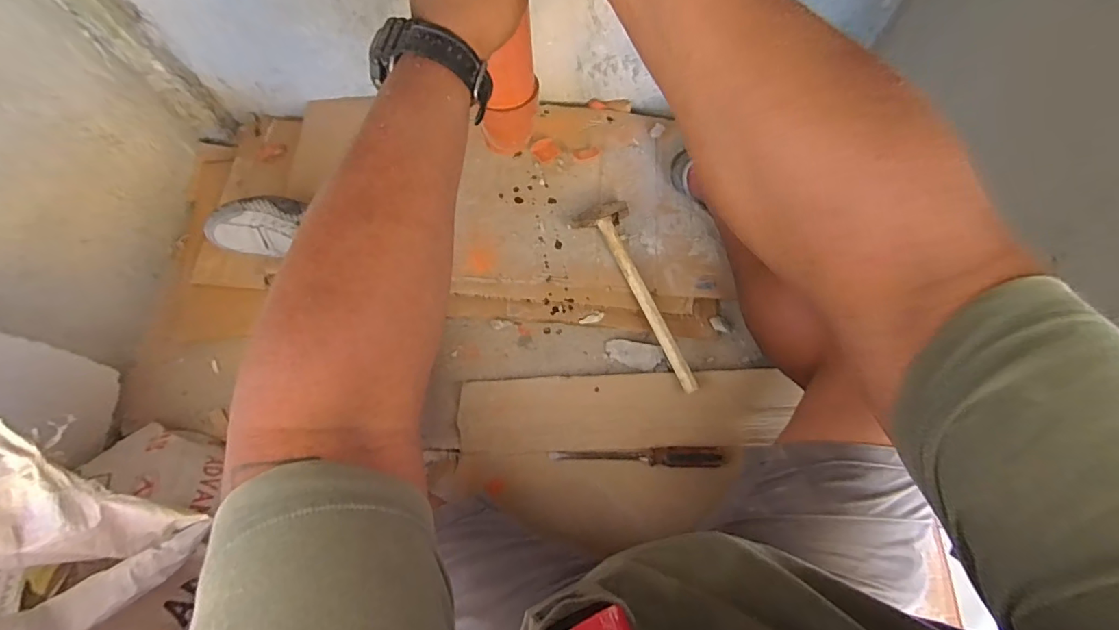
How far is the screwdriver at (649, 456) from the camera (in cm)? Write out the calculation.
Opposite edges: (550, 456), (727, 456)
Physical span across the view ≈ 24.6 cm
Apparent span = 727 − 550 = 177 px
Focal length ≈ 480 px
Depth = focal length × physical span ÷ apparent span = 480 × 24.6 ÷ 177 = 66.7 cm
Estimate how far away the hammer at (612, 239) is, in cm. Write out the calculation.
Opposite edges: (578, 214), (698, 389)
Physical span across the view ≈ 31.3 cm
Apparent span = √((698 − 578)² + (389 − 214)²) = 212 px
Depth = focal length × physical span ÷ apparent span = 480 × 31.3 ÷ 212 = 70.9 cm
